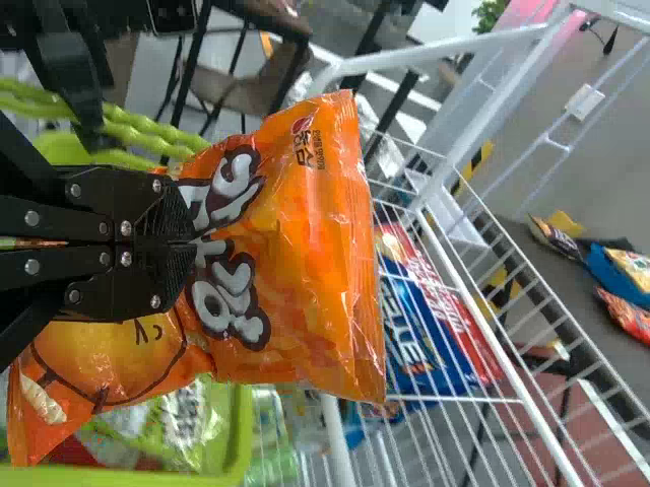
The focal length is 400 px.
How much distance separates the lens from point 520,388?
1.453ft

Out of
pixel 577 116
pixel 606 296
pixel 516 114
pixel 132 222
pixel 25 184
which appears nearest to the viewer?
pixel 25 184

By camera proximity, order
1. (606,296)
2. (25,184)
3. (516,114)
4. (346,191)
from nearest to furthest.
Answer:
(25,184) < (346,191) < (606,296) < (516,114)

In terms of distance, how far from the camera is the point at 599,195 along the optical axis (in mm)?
1585

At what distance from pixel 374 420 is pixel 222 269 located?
383 millimetres

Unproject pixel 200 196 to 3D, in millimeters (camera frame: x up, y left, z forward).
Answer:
(24, 68, 210)

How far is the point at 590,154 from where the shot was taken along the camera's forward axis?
153.4 centimetres

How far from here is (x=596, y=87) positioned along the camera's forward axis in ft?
4.693

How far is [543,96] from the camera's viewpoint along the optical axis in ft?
5.949

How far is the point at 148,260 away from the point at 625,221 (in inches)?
75.90

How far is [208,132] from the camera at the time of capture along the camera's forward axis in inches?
85.45

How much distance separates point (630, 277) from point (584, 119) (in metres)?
0.639

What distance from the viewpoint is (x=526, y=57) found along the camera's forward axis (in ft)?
1.721

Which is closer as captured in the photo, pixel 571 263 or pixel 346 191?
pixel 346 191

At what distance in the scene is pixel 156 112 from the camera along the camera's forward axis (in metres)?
2.188

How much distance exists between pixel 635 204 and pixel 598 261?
0.395m

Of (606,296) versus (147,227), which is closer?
(147,227)

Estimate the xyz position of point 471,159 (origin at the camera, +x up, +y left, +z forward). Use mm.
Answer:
(446, -775, 2179)

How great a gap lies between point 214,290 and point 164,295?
52 mm

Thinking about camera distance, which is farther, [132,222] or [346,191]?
[346,191]

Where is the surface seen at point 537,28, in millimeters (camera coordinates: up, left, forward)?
(268, -262, 499)

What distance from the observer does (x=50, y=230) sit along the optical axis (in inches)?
3.99

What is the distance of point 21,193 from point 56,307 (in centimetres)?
3.3
